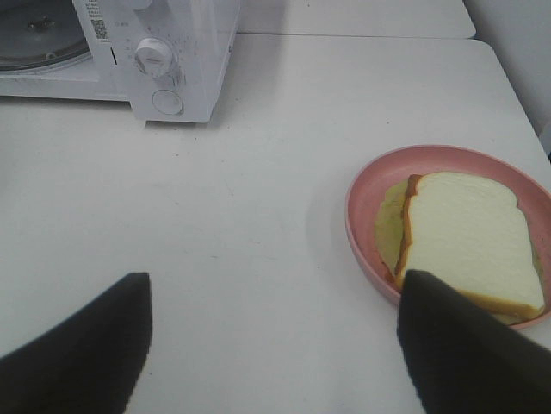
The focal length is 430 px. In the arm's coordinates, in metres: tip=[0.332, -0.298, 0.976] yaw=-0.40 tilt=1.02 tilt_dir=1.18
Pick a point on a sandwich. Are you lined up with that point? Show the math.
Sandwich: at (468, 242)
Going straight down, the gripper lands: below the picture
Offset right in the picture ≈ 0.167 m
Offset up in the picture ≈ 0.137 m
Picture right, in the arm's axes = (cos(yaw), sin(yaw)) = (cos(-0.40), sin(-0.40)) = (0.921, -0.389)
Picture up, in the arm's axes = (-sin(yaw), cos(yaw)) = (0.389, 0.921)
Move = offset right · picture right + offset up · picture up = 0.167 · (0.921, -0.389) + 0.137 · (0.389, 0.921) = (0.207, 0.061) m
Target = tip + move = (0.332, -0.298) + (0.207, 0.061) = (0.539, -0.237) m
Distance to move = √(0.207² + 0.061²) = 0.216 m
Lined up (within 0.02 m)? 0.216 ≥ 0.02, so no
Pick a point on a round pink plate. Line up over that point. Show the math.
Round pink plate: at (367, 202)
Going straight down, the gripper lands: below the picture
Offset right in the picture ≈ 0.100 m
Offset up in the picture ≈ 0.211 m
Picture right, in the arm's axes = (cos(yaw), sin(yaw)) = (cos(-0.40), sin(-0.40)) = (0.921, -0.389)
Picture up, in the arm's axes = (-sin(yaw), cos(yaw)) = (0.389, 0.921)
Move = offset right · picture right + offset up · picture up = 0.100 · (0.921, -0.389) + 0.211 · (0.389, 0.921) = (0.174, 0.155) m
Target = tip + move = (0.332, -0.298) + (0.174, 0.155) = (0.506, -0.143) m
Distance to move = √(0.174² + 0.155²) = 0.233 m
Lined up before the move (within 0.02 m)? 0.233 ≥ 0.02, so no
